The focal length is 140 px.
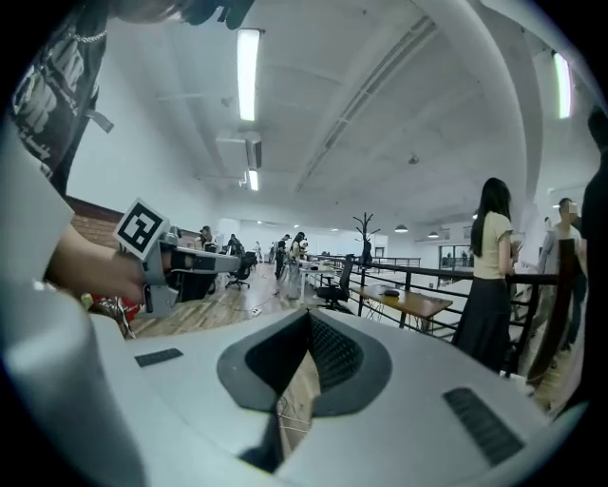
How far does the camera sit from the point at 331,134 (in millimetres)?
2480

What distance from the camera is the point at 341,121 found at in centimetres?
214.4

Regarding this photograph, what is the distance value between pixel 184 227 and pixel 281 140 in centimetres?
316.2

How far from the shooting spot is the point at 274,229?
214.12 inches

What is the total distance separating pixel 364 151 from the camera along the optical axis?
3.13 m

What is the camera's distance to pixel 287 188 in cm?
527.9

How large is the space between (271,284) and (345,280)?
2.71m

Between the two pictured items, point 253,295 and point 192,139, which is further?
point 253,295

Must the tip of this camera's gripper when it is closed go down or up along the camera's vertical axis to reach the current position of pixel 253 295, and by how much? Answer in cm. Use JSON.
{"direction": "down", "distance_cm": 138.9}

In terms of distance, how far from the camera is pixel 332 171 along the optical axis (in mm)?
4140

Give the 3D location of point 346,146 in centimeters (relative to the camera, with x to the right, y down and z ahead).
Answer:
(91.2, -217.3, 303.3)

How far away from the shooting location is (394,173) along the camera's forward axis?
3748 millimetres

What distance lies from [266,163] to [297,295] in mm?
3621

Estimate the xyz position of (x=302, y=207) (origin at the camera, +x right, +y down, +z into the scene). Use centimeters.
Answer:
(-20.9, -114.5, 537.2)

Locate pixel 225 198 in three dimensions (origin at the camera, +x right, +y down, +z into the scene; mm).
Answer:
(-3138, -1505, 4912)

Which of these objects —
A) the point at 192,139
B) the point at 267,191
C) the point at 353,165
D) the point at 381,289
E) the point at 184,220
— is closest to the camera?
the point at 381,289

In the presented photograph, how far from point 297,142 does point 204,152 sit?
2.23 metres

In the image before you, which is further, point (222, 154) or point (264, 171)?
point (264, 171)

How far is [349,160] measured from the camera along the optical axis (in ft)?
11.62

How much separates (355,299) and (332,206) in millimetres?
3672

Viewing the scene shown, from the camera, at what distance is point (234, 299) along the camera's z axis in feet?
9.59

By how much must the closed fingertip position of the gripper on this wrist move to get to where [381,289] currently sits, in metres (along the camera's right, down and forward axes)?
(0.941, 0.607, 1.545)

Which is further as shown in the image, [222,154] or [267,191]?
[267,191]

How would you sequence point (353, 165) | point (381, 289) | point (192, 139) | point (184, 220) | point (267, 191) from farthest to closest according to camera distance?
1. point (267, 191)
2. point (353, 165)
3. point (184, 220)
4. point (192, 139)
5. point (381, 289)

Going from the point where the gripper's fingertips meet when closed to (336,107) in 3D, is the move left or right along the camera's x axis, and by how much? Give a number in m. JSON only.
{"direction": "right", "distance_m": 0.487}

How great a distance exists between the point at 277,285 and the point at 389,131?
495.6 centimetres

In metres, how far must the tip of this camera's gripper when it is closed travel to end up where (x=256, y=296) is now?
3.71
